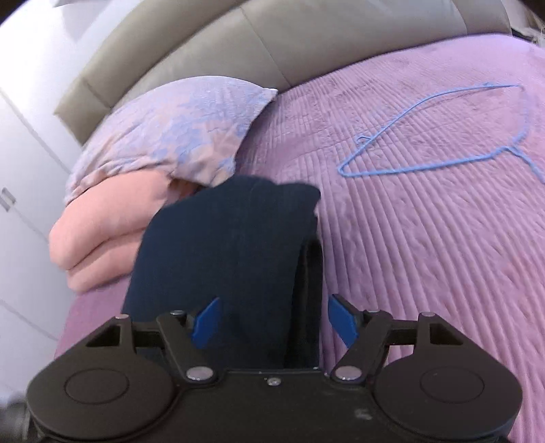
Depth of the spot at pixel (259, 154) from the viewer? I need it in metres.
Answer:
Looks like 0.503 m.
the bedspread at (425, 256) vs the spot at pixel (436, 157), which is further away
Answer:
The spot at pixel (436, 157) lies farther out.
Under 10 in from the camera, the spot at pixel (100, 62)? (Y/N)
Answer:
N
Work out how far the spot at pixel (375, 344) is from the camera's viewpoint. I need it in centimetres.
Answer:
About 6.8 cm.
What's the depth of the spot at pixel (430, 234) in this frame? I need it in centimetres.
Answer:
21.0 cm.
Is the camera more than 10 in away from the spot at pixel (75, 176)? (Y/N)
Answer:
Y
